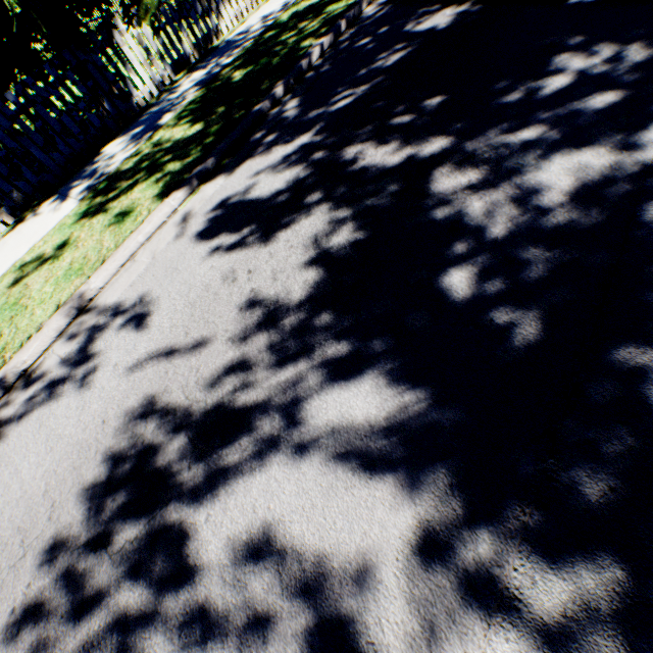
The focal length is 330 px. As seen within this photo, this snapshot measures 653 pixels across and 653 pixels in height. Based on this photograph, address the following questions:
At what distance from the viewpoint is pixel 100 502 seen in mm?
2336

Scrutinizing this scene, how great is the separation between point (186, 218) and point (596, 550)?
4.48 m

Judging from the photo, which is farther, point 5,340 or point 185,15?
point 185,15

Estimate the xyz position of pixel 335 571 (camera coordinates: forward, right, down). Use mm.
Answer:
(1672, 44, 1257)

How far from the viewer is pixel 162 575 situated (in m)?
1.94

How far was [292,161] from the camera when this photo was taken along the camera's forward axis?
3.85m

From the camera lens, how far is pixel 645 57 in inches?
111

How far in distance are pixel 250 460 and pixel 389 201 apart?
7.92 feet

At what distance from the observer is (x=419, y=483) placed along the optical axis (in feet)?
5.74

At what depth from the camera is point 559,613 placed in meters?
1.35

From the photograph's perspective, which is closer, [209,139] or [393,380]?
[393,380]

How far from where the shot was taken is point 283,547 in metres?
1.81

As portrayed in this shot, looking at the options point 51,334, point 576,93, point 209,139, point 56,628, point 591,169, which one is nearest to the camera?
point 56,628

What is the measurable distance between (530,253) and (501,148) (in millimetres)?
1212

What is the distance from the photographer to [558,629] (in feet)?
4.36

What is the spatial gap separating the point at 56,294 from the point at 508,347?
4.67m

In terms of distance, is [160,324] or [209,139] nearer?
[160,324]

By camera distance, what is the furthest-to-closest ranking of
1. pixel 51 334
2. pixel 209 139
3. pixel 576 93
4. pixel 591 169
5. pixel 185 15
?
pixel 185 15, pixel 209 139, pixel 51 334, pixel 576 93, pixel 591 169

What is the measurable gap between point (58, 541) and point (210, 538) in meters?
1.25

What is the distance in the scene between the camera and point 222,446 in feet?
7.36

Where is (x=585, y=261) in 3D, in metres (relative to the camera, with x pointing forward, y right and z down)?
(2.08, 1.65, -0.41)

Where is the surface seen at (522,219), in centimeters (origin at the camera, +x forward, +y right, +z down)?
(239, 144, -78)

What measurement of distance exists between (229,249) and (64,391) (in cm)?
205
